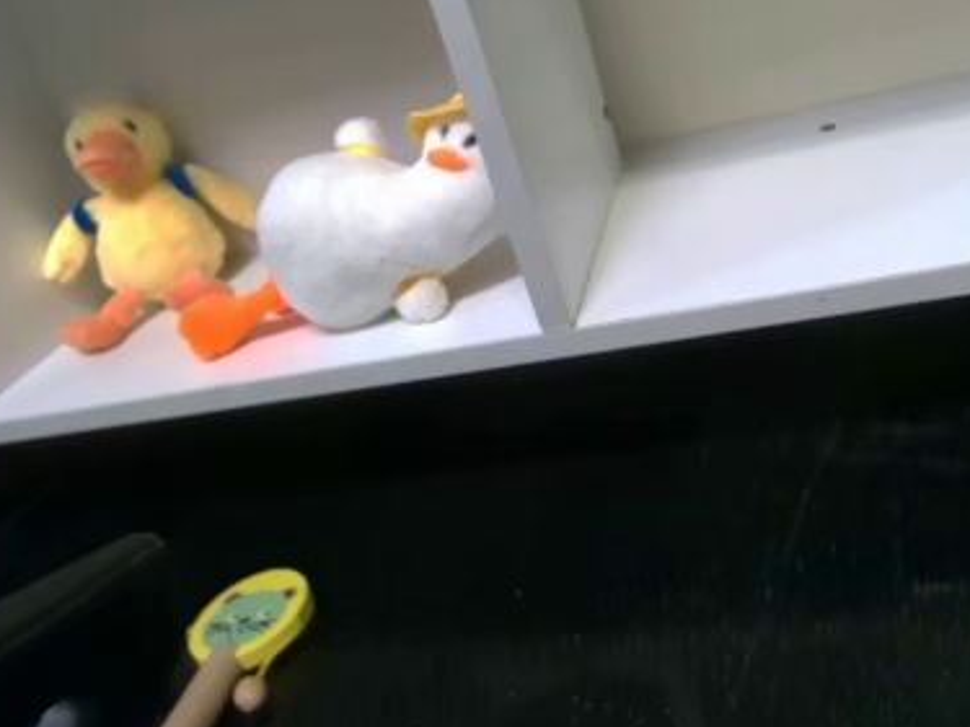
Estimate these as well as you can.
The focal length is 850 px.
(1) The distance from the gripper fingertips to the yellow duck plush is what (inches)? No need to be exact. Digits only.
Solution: 17
